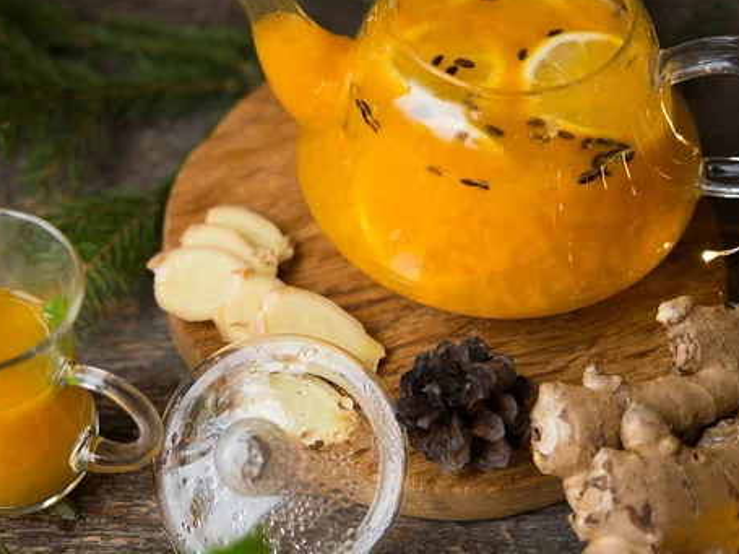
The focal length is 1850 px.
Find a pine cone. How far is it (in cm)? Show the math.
Position in the image: (465, 405)
Edge pixels: (406, 372), (523, 439)
Size in pixels = sqrt((523 - 406)**2 + (439 - 372)**2) = 135 px
Real size ~ 4.4 cm
Distance = focal length * real size / size in pixels = 1850 * 4.4 / 135 = 60.3 cm
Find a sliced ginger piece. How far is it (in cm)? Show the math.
Position in the image: (299, 406)
Edge pixels: (239, 390), (358, 424)
Size in pixels = sqrt((358 - 239)**2 + (424 - 390)**2) = 124 px
Real size ~ 4.0 cm
Distance = focal length * real size / size in pixels = 1850 * 4.0 / 124 = 59.7 cm
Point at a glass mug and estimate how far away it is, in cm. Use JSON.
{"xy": [20, 393], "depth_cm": 58.7}
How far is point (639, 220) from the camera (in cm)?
61.5
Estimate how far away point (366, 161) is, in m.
0.618
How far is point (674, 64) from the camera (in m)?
0.600
